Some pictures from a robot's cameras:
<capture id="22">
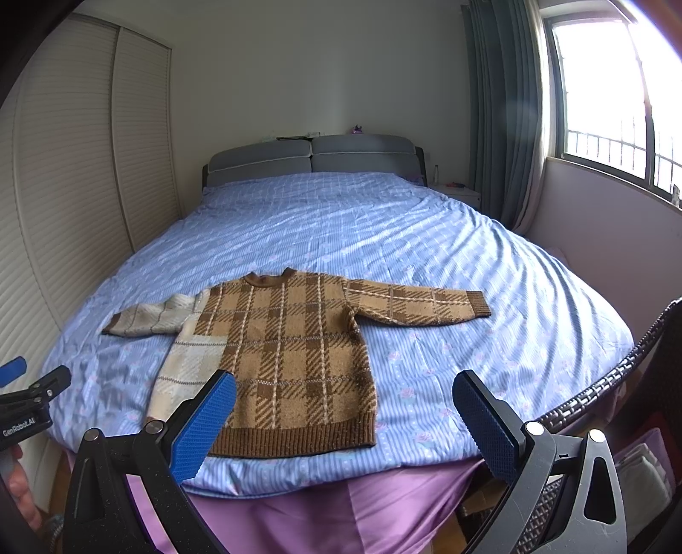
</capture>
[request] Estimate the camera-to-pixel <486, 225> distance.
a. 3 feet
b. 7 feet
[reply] a.
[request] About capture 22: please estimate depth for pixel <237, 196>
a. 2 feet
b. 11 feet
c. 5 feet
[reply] c.
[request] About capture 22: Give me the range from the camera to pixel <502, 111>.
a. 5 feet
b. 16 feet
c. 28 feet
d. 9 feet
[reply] a.
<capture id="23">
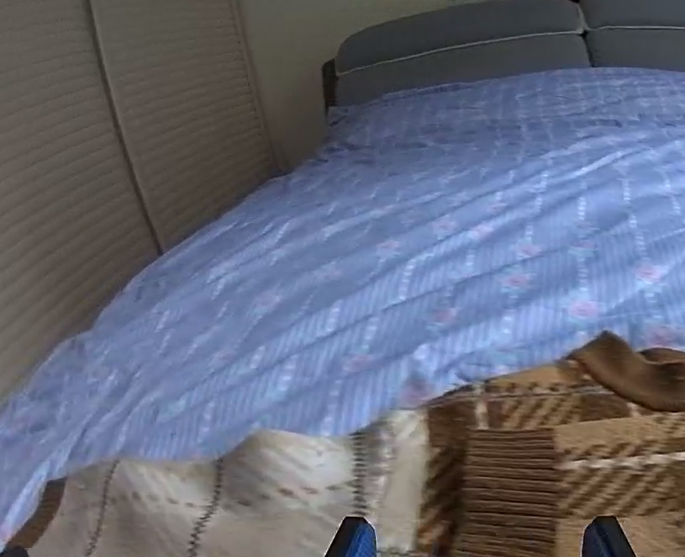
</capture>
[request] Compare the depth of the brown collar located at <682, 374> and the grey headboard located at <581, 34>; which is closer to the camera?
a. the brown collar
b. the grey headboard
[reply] a.
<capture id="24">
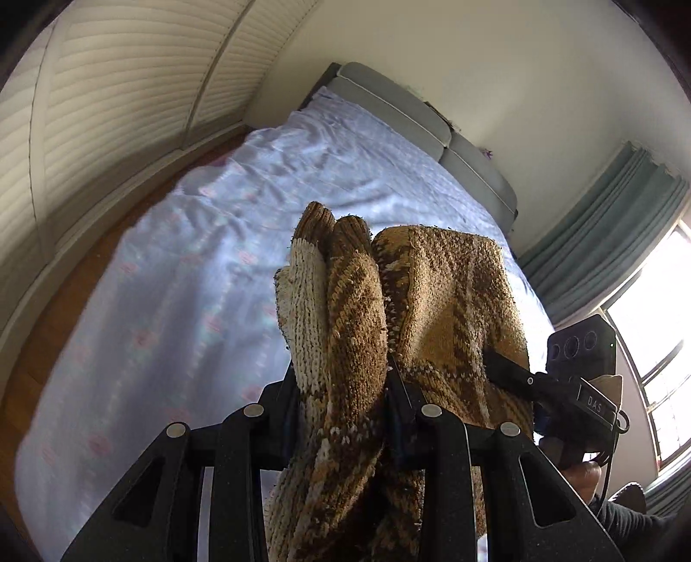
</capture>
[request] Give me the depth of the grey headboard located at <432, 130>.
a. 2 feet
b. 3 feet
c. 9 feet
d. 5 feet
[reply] d.
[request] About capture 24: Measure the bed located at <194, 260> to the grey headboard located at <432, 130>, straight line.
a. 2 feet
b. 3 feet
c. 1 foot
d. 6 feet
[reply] d.
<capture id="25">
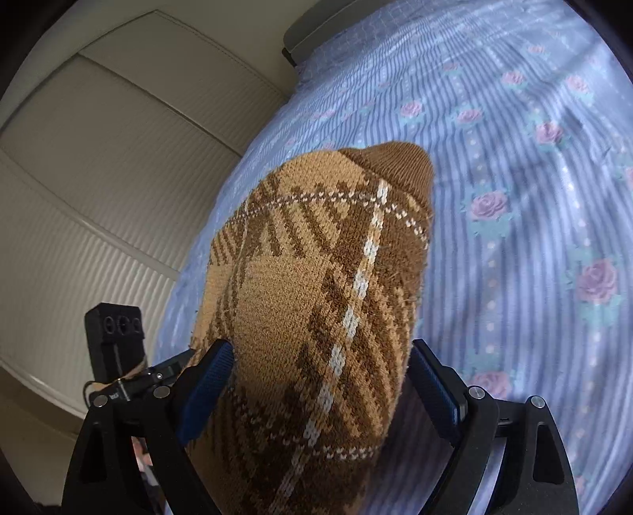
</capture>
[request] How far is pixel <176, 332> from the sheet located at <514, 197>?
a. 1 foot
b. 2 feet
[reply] b.
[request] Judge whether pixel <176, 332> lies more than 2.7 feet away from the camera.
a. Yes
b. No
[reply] b.
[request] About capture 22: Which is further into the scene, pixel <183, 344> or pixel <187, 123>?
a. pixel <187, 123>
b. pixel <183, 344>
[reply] a.
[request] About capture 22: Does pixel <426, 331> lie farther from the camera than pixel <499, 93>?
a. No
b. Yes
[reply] a.
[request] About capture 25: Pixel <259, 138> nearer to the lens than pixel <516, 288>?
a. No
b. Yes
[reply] a.
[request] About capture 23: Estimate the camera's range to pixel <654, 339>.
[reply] 1 foot
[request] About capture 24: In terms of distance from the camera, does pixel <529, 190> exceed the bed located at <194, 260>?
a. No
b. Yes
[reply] b.
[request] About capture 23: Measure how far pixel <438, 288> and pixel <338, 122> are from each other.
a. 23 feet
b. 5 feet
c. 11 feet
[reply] b.
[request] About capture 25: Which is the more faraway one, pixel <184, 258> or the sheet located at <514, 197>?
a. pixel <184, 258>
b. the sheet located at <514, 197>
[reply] a.
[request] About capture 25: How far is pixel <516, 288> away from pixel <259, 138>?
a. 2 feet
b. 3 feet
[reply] b.
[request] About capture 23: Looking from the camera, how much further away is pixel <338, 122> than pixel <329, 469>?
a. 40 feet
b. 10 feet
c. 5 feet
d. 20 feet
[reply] c.
